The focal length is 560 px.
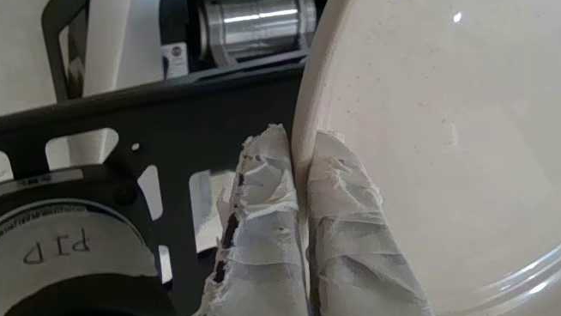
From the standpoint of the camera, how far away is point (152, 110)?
26.8 cm

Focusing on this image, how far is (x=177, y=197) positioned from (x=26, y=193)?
0.08m

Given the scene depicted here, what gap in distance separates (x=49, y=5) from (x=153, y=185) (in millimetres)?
469

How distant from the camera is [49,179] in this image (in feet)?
0.81

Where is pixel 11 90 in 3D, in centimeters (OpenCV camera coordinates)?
(-44.1, -11.1, 89.6)

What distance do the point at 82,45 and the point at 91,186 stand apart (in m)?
0.52

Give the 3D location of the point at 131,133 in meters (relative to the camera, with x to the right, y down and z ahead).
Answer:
(-0.072, -0.012, 0.267)

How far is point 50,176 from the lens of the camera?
9.79 inches

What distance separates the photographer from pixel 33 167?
25.2cm

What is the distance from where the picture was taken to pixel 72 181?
24.7 centimetres

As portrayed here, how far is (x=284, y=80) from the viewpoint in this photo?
0.30 metres

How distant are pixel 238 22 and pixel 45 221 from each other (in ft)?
1.84

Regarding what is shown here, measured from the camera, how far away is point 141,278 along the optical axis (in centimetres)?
21.3

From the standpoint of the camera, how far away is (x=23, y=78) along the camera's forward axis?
89.8 centimetres

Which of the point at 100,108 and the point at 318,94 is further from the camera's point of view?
the point at 100,108

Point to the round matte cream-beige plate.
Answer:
[542, 106]
